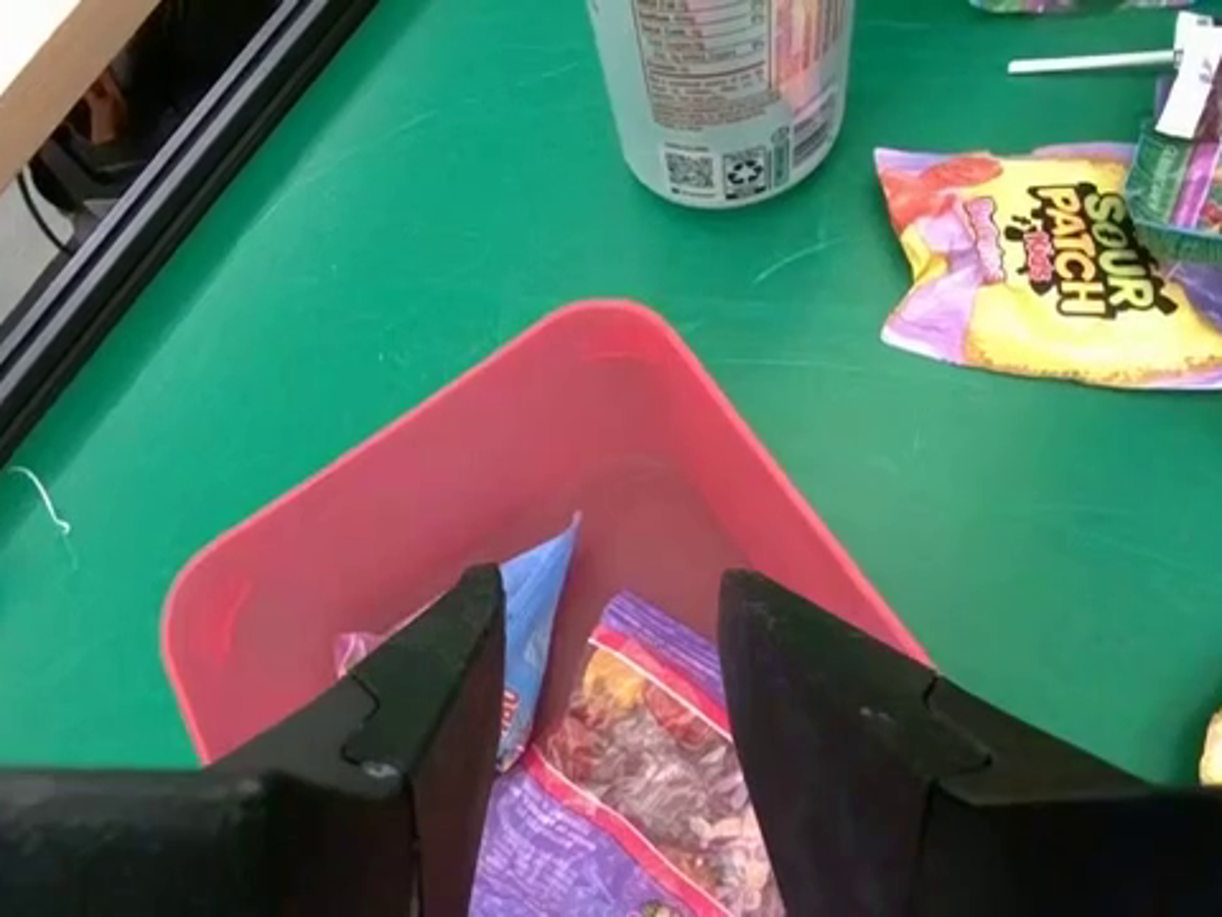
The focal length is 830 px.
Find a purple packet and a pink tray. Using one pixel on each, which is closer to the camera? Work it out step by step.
Purple packet: at (630, 765), depth ≈ 19.8 cm
Pink tray: at (528, 357), depth ≈ 17.5 cm
Compare the depths: 17.5 < 19.8
Answer: pink tray
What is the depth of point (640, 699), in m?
0.201
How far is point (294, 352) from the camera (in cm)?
28.0
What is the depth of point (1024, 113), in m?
0.232
